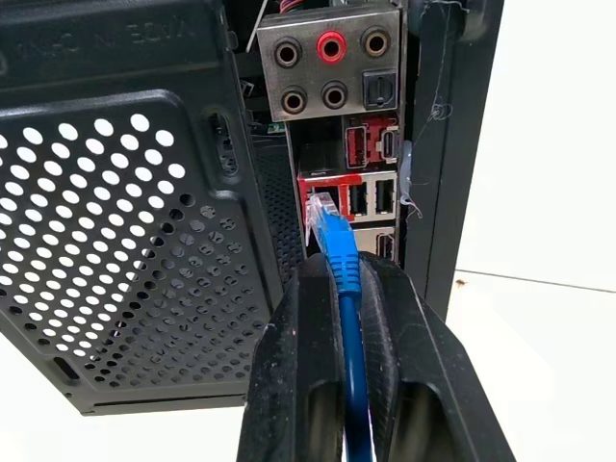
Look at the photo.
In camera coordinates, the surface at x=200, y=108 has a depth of 10.4 cm.
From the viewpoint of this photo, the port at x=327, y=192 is 12.4 cm away.
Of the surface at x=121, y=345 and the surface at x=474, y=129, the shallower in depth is the surface at x=474, y=129.
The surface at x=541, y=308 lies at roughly 22.5 cm from the camera.
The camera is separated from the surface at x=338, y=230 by 10.4 cm.
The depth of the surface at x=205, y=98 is 10.2 cm.
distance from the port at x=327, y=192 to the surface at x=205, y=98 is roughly 4.7 cm
